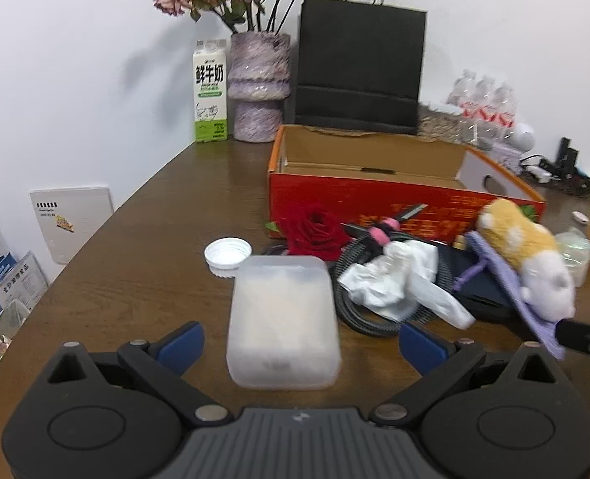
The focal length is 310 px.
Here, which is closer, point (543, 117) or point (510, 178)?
point (510, 178)

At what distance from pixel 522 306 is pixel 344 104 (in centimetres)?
51.7

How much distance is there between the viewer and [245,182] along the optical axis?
0.45m

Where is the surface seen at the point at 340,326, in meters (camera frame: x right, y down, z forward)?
(0.034, 0.065, 0.221)

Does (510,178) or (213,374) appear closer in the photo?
(213,374)

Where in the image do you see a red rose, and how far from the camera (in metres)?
[313,232], 0.252 metres

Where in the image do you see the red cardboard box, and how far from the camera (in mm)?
(371,195), 283 mm

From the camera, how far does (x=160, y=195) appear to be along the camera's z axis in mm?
410

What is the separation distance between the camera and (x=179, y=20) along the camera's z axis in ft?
1.91

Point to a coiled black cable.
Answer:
[358, 306]

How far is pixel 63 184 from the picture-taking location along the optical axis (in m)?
0.83

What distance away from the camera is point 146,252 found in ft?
0.96

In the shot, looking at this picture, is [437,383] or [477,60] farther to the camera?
[477,60]

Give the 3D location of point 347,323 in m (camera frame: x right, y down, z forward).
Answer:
(0.039, 0.062, 0.220)

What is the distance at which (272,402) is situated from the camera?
0.547ft

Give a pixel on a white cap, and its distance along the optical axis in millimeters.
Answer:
(228, 255), 265 millimeters

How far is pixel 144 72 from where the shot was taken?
0.65 m

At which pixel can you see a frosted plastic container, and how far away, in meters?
(284, 322), 0.174 meters

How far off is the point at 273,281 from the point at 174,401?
0.14 metres

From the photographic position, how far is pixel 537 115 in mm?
626

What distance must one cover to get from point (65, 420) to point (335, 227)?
0.763ft

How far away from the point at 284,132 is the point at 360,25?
301mm
